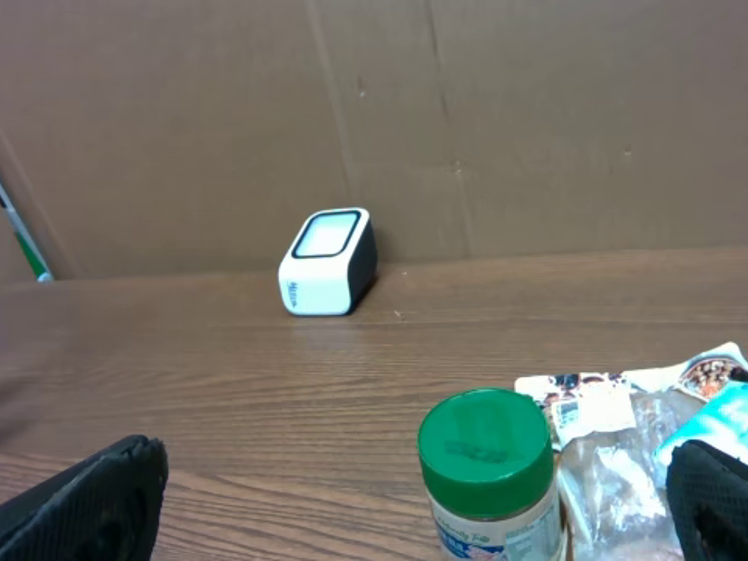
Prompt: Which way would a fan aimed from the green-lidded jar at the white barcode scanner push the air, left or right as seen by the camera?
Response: left

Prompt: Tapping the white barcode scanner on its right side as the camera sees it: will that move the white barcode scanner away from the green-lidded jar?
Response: yes

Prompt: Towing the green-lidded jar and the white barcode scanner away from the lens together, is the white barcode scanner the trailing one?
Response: no

